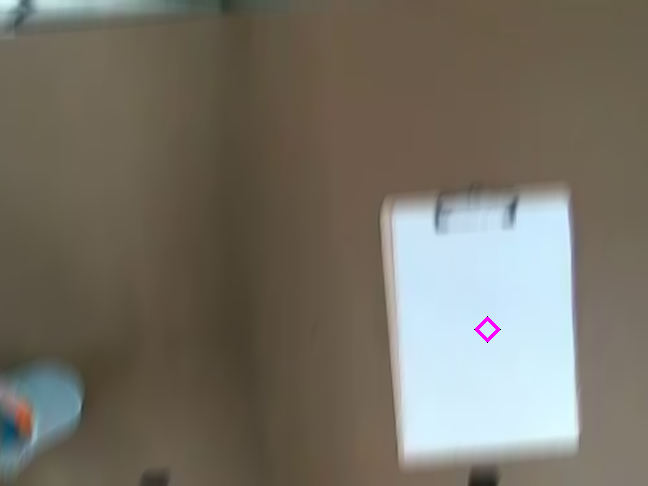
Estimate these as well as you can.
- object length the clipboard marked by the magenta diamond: 31 centimetres
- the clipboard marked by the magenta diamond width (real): 22 centimetres
